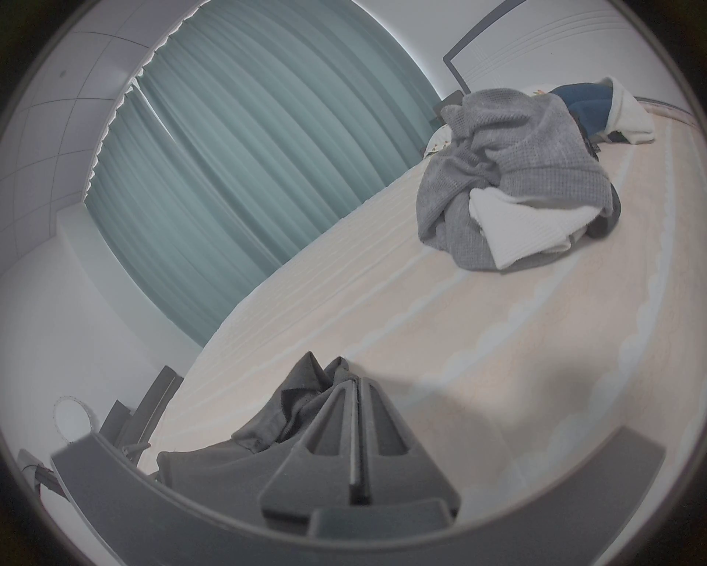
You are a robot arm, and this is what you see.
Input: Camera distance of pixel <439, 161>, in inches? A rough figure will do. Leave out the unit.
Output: 8
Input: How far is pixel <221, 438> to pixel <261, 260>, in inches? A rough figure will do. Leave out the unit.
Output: 55
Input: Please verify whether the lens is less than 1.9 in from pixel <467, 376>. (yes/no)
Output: no
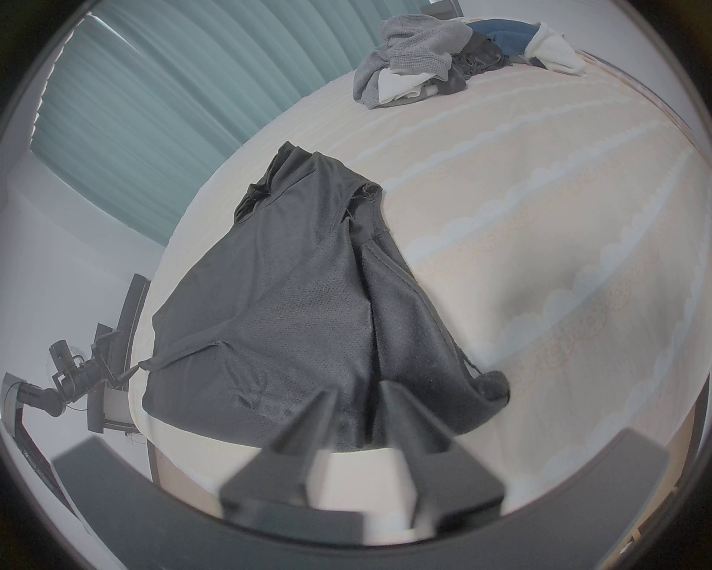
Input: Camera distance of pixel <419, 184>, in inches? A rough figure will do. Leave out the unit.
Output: 6
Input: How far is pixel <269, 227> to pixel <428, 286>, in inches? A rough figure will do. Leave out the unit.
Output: 8
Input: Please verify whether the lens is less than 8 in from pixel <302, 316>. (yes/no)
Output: yes
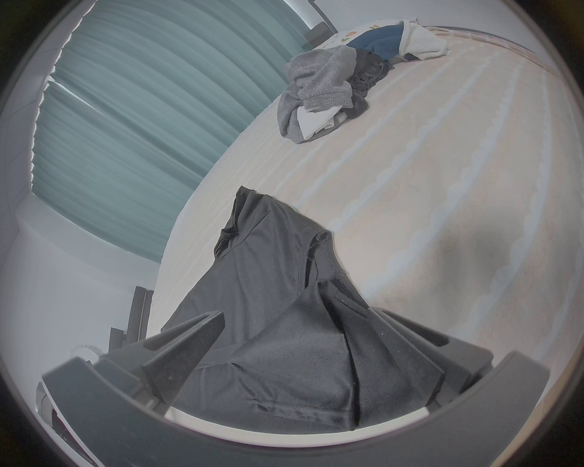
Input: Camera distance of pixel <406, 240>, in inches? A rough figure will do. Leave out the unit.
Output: 5
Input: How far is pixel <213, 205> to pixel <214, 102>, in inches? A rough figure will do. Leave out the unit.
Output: 44
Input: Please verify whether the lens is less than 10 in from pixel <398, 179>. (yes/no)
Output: yes
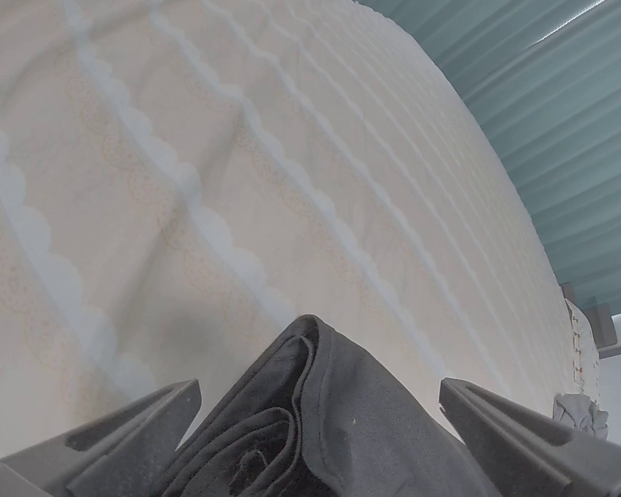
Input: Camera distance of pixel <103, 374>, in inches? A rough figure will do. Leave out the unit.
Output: 3
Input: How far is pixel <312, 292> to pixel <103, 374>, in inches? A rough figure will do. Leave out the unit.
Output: 5
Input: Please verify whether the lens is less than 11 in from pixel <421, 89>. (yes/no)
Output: no
